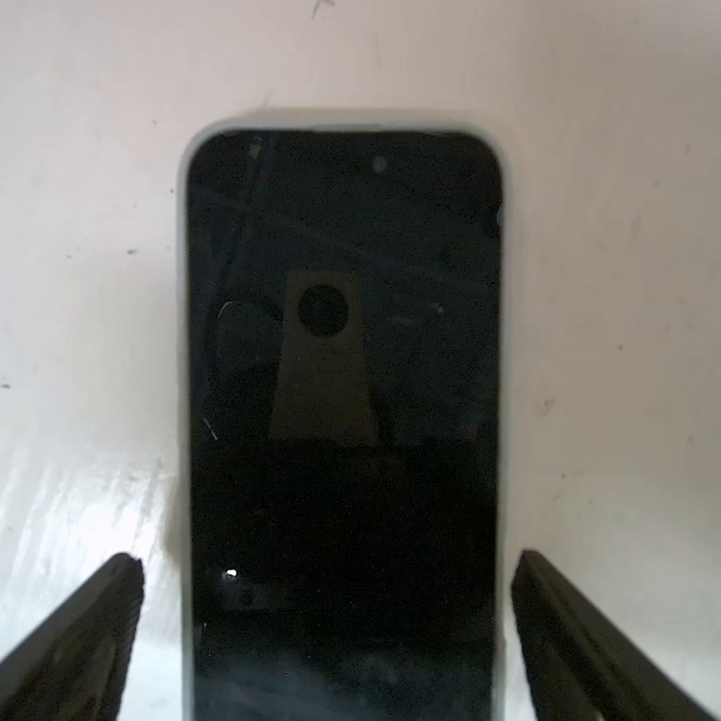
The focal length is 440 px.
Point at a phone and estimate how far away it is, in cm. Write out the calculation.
Pixel: (342, 229)
Opposite edges: (187, 427), (497, 429)
Size in the image = √((497 - 187)² + (429 - 427)²) = 310 px
True size ≈ 7.6 cm
Distance from the camera = focal length × true size / size in the image = 440 × 7.6 / 310 = 10.8 cm
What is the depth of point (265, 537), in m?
0.107
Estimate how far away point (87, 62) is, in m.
0.102
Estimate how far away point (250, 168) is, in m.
0.105
